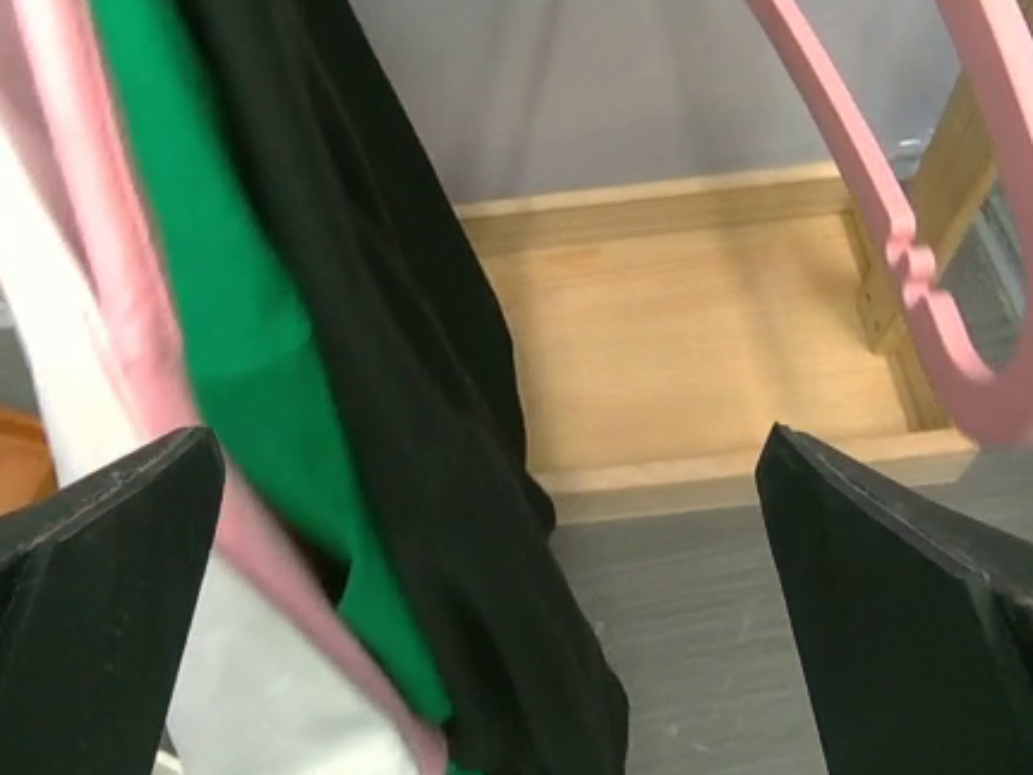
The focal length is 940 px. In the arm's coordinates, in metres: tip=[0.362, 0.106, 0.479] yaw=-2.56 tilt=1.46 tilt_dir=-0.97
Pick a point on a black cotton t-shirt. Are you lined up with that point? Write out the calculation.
Black cotton t-shirt: pixel (547, 706)
Spot straight below the gripper: (551, 667)
Error right in the image ≈ -0.002 m
Error up in the image ≈ -0.006 m
Image right, in the arm's axes = (cos(yaw), sin(yaw)) = (cos(-2.56), sin(-2.56)) = (-0.836, -0.549)
Image up, in the arm's axes = (-sin(yaw), cos(yaw)) = (0.549, -0.836)
Move = error right × image right + error up × image up = -0.002 × (-0.836, -0.549) + (-0.006) × (0.549, -0.836) = (-0.002, 0.006) m
New position = tip + move = (0.362, 0.106) + (-0.002, 0.006) = (0.360, 0.112) m
Distance to move = √((-0.002)² + 0.006²) = 0.006 m
Lined up (within 0.02 m)? 0.006 < 0.02, so yes
